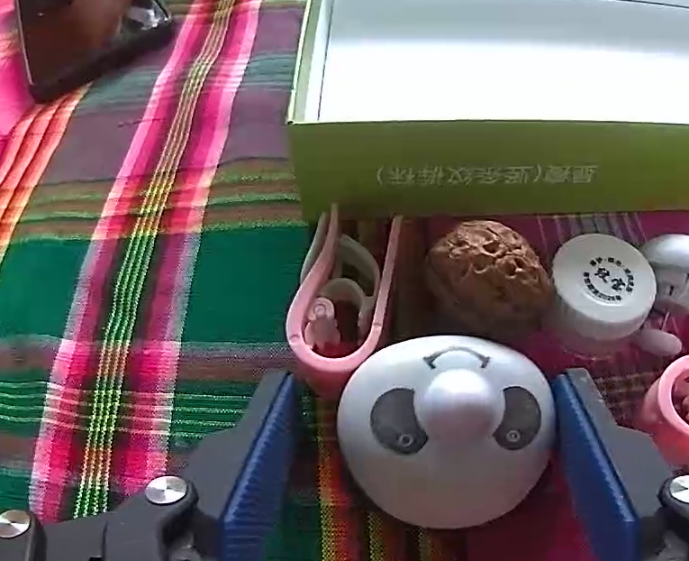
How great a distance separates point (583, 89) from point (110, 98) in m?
0.19

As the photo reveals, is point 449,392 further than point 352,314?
No

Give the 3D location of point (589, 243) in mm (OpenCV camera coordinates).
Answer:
(59, -8, 125)

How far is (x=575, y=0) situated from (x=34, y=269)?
254mm

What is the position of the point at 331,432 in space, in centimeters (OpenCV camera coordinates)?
(-0.3, 3.5, 12.4)

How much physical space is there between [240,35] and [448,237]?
0.16 m

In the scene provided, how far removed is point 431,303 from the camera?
0.14m

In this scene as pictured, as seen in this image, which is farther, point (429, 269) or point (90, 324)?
point (90, 324)

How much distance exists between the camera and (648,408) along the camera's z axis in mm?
105

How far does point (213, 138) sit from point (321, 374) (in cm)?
10.6

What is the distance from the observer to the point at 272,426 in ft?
0.34

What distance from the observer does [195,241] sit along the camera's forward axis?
0.16 m

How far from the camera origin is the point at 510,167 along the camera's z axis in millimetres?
136

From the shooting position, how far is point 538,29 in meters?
0.21

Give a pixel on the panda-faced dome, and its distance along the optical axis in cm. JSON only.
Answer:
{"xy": [447, 444], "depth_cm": 9.8}

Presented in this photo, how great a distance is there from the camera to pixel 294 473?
120 mm

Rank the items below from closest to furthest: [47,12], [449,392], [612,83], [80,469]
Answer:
[449,392]
[80,469]
[612,83]
[47,12]

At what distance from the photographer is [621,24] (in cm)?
21.1
